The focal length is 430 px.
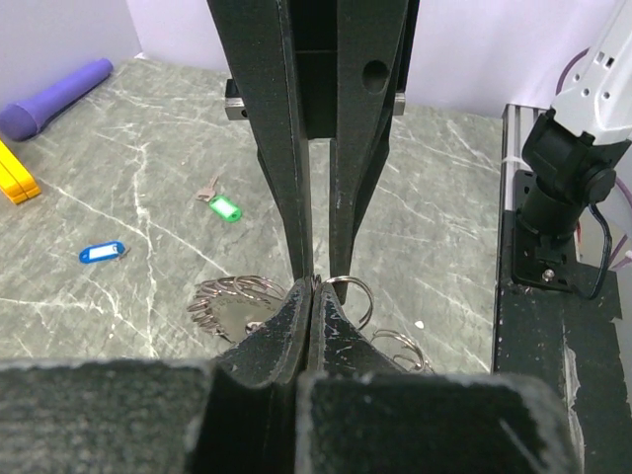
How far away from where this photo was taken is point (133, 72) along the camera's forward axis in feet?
2.61

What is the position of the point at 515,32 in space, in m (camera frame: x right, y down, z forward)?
(0.302, -0.309, 0.628)

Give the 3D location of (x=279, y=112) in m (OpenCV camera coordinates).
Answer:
(-0.011, -0.039, 0.133)

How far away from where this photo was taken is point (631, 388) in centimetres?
37.3

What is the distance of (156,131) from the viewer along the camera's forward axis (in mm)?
663

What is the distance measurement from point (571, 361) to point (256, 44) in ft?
1.35

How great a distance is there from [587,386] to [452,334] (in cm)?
12.6

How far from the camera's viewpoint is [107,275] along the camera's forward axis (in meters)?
0.48

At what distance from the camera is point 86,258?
1.603ft

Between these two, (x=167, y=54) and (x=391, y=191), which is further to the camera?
(x=167, y=54)

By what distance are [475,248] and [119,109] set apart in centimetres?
59.3

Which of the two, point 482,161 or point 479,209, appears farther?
point 482,161

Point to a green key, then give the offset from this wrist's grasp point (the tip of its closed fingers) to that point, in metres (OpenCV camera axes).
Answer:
[225,207], offset (-0.113, -0.055, 0.391)

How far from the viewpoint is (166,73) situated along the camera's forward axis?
31.15 inches

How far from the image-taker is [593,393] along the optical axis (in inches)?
14.58

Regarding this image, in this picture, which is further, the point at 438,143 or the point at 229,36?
the point at 438,143

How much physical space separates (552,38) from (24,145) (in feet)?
2.62

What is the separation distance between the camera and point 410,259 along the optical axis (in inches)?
19.16

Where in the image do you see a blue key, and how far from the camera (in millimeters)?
(102, 253), 491 millimeters
